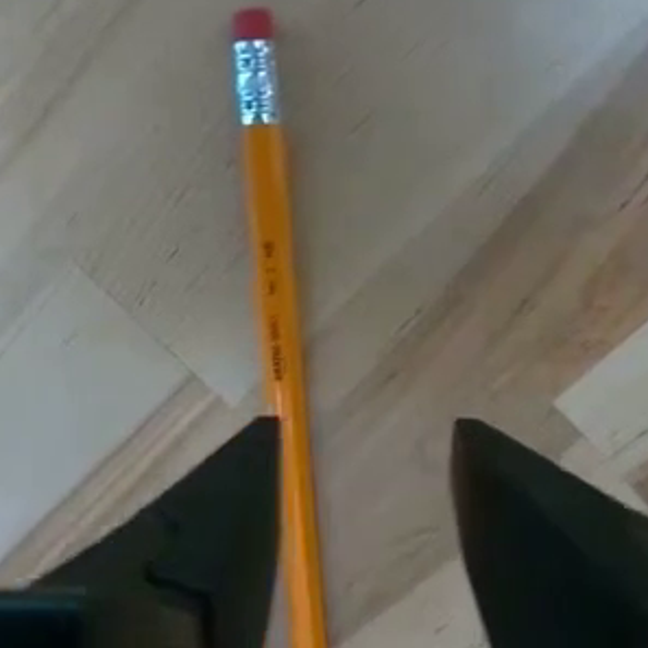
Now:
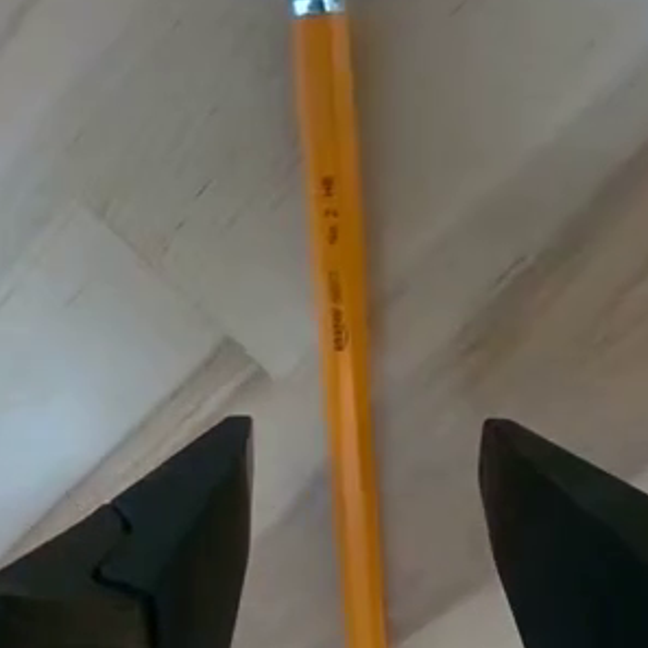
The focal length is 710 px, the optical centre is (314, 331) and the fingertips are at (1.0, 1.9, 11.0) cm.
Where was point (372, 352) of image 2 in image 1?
[305, 383]
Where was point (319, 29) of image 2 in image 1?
[261, 135]
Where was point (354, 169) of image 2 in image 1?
[288, 237]
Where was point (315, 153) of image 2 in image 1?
[259, 225]
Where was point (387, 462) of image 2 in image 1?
[320, 480]
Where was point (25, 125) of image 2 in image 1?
[36, 204]
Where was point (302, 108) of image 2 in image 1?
[247, 192]
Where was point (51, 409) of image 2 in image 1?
[44, 436]
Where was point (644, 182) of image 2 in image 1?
[506, 250]
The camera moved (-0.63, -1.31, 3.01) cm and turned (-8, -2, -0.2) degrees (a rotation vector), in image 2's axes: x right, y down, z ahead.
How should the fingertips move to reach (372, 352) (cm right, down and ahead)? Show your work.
Match in image 1: (305, 383)
Lens distortion: small
Corrected for the turn = (305, 383) rotated by (8, 2, 0.2) degrees = (330, 284)
Parallax in y = 284 - 352 = -68 px
Pixels from centre = 284 - 331 = -47 px
Depth = (focal length * move down - pixels from centre * move ahead) / parallax = (710 * (-1.31) - (-47) * 3.01) / (-68) = (-930.1 - (-141.47)) / (-68) = -788.63 / (-68) = 11.6 cm
Right of the camera = (x - centre x) * depth / focal length = (372 - 314) * 11.6 / 710 = 0.9 cm
Down from the camera = (y - centre y) * depth / focal length = (352 - 331) * 11.6 / 710 = 0.3 cm
From the fingertips = (right, down, depth) - fingertips = (0.9, 0.3, 11.6) - (1.0, 1.9, 11.0) = (-0.1, -1.6, 0.6) cm
Between the fingers? maybe
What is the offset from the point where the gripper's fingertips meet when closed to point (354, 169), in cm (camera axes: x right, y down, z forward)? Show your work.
Match in image 1: (288, 237)
Lens distortion: small
Corrected for the turn = (288, 237) rotated by (8, 2, 0.2) degrees = (313, 134)
Parallax in x = 313 - 354 = -41 px
Pixels from centre = 313 - 314 = -1 px
Depth = (focal length * move right - pixels from centre * move ahead) / parallax = (710 * (-0.63) - (-1) * 3.01) / (-41) = (-447.3 - (-3.01)) / (-41) = -444.29 / (-41) = 10.8 cm
Right of the camera = (x - centre x) * depth / focal length = (354 - 314) * 10.8 / 710 = 0.6 cm
Down from the camera = (y - centre y) * depth / focal length = (169 - 331) * 10.8 / 710 = -2.5 cm
From the fingertips = (right, down, depth) - fingertips = (0.6, -2.5, 10.8) - (1.0, 1.9, 11.0) = (-0.4, -4.4, -0.2) cm
Between the fingers? no
